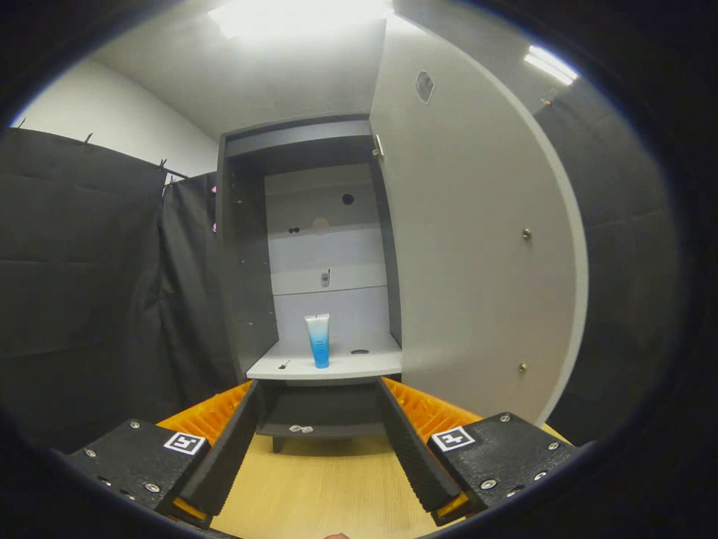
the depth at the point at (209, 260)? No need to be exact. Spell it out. Ninety-six centimetres
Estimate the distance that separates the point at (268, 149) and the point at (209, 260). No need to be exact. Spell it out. Seventy-four centimetres
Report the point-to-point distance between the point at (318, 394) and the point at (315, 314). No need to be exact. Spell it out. Twenty-eight centimetres
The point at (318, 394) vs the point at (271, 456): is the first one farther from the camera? Yep
